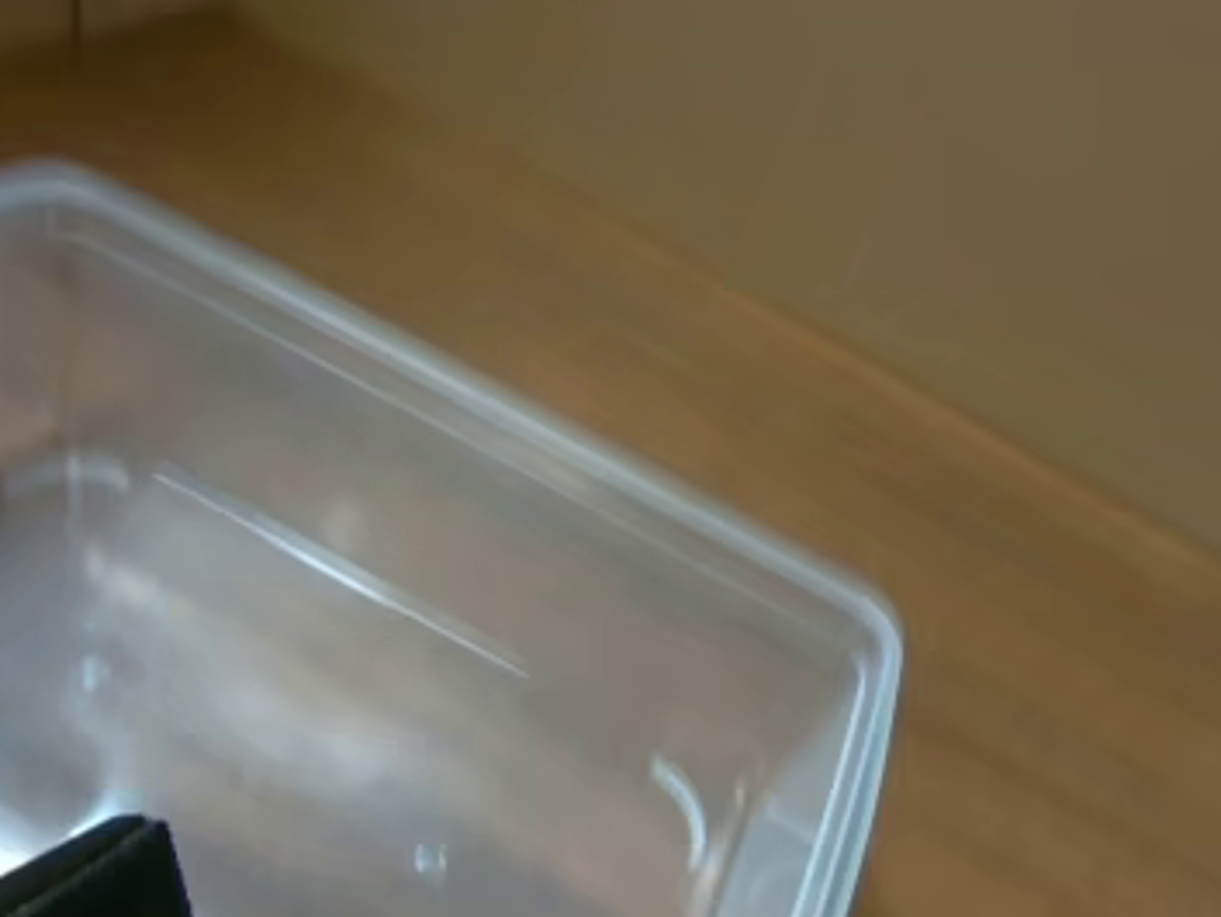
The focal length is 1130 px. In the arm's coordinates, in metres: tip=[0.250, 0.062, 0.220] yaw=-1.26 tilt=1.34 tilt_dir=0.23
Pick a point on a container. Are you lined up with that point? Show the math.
Container: at (95, 541)
Spot straight below the gripper: below the image
Offset right in the image ≈ -0.140 m
Offset up in the image ≈ 0.219 m
Image right, in the arm's axes = (cos(yaw), sin(yaw)) = (cos(-1.26), sin(-1.26)) = (0.306, -0.952)
Image up, in the arm's axes = (-sin(yaw), cos(yaw)) = (0.952, 0.306)
Move = offset right × image right + offset up × image up = -0.140 × (0.306, -0.952) + 0.219 × (0.952, 0.306) = (0.166, 0.200) m
Goal = tip + move = (0.250, 0.062) + (0.166, 0.200) = (0.416, 0.262) m
Length of the move = √(0.166² + 0.200²) = 0.260 m
Lined up (within 0.02 m)? 0.260 ≥ 0.02, so no
